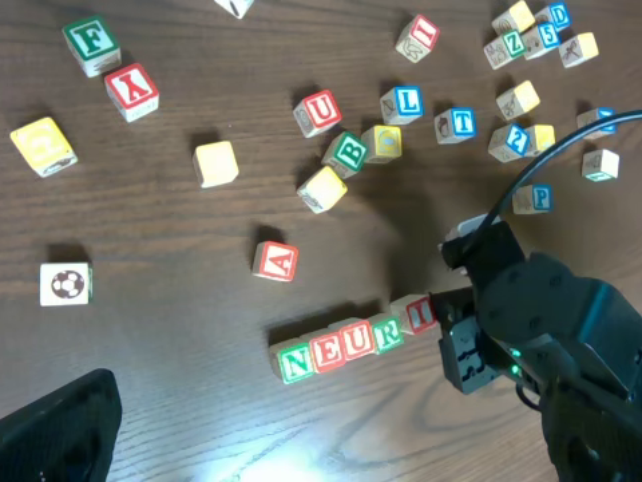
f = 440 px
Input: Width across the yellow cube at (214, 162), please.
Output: roughly 33 millimeters
